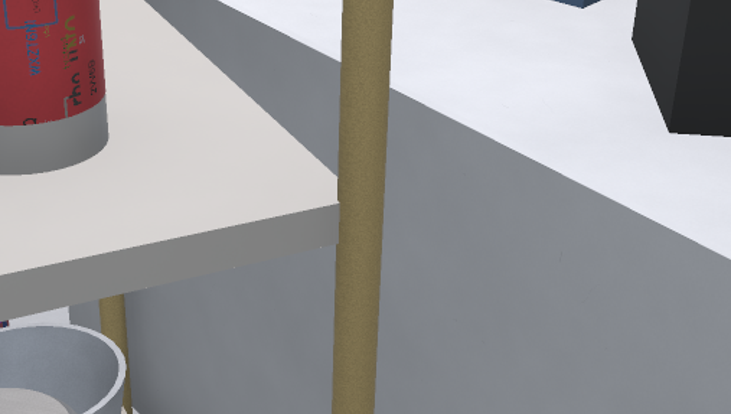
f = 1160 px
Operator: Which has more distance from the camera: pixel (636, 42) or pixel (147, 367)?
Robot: Pixel (147, 367)
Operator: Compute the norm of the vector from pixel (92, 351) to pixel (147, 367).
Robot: 8.3 cm
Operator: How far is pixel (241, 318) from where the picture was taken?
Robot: 53.4 cm
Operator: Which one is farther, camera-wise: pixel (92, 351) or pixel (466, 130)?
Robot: Pixel (92, 351)
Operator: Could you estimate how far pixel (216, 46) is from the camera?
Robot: 48.6 cm
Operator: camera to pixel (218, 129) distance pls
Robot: 36.4 cm
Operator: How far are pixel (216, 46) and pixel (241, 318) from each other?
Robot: 12.6 cm
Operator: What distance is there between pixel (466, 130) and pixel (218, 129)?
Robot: 7.9 cm
